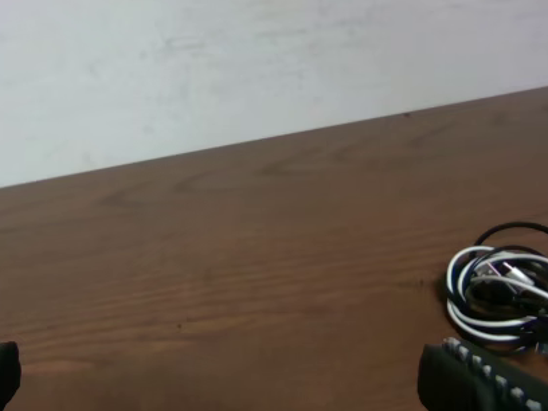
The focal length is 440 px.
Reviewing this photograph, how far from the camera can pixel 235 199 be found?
1.587 feet

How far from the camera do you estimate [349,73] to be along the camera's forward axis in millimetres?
620

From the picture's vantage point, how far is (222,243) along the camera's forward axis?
41.4cm

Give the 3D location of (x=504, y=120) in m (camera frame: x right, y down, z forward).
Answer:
(0.311, -0.116, 0.635)

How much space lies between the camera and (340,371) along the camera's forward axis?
0.29 m

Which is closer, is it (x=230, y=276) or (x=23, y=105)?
(x=230, y=276)

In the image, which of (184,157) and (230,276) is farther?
(184,157)

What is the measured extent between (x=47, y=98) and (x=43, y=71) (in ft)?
0.11

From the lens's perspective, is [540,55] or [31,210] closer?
[31,210]

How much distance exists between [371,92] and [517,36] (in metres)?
0.23

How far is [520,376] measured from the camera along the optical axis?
0.264ft

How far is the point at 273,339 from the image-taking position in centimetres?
31.2

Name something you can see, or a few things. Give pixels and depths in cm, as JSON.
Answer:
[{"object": "white wall", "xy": [125, 62], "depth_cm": 52.5}]

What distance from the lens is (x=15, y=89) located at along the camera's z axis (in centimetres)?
50.4

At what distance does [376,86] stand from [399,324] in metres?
0.41

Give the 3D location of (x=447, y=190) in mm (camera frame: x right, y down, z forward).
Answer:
(180, -16, 481)

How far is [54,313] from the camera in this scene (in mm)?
339

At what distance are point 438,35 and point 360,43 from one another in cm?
11.6
